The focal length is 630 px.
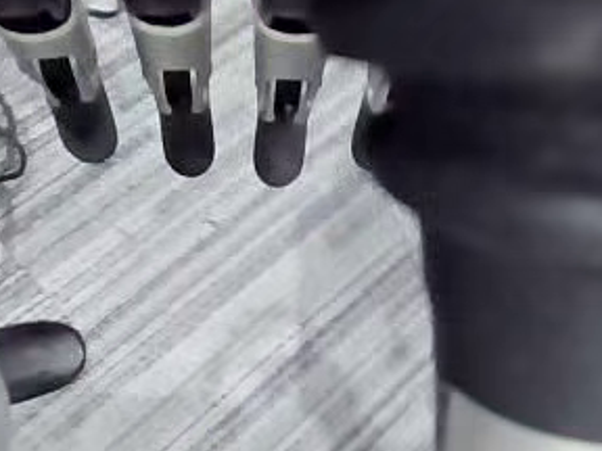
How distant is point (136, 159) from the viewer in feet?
1.93

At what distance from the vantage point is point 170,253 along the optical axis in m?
0.58

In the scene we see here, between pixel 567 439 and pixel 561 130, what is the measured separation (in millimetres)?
32

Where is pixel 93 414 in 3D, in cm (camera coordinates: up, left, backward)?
(-16.7, 18.5, -53.1)

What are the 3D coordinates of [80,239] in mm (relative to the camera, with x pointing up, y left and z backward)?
(-13, 200, -558)

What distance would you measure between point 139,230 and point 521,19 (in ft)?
1.83

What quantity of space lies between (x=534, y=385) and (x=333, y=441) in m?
0.57

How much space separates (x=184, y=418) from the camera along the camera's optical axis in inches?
21.91

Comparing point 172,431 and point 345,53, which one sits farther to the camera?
point 172,431

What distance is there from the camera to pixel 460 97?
0.05 metres

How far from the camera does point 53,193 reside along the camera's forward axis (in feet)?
1.82

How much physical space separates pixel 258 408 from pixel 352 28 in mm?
562

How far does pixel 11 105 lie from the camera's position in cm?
55.5

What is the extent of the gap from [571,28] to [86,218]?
1.836 feet

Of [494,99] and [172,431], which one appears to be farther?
[172,431]

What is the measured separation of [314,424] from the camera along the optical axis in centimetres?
59.4

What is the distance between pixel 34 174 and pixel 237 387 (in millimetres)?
265

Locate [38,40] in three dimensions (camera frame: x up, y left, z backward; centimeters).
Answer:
(3.6, 5.2, -12.7)

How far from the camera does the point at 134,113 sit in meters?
0.60

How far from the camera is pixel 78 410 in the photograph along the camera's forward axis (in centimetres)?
52.8
